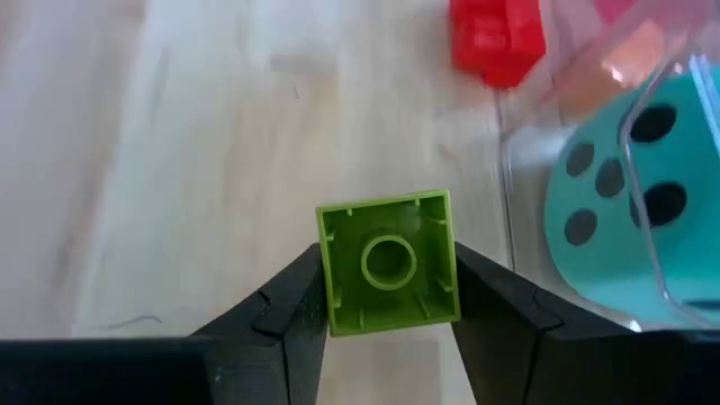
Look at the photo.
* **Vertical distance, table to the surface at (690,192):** 7 cm.
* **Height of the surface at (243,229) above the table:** 0 cm.
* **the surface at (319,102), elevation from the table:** 0 cm.
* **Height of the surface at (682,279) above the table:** 6 cm.
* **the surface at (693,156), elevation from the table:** 7 cm.
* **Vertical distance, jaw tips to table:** 5 cm.
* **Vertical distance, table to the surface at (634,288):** 5 cm.
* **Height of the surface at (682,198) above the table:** 7 cm.
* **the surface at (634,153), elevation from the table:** 6 cm.
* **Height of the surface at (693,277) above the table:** 6 cm.
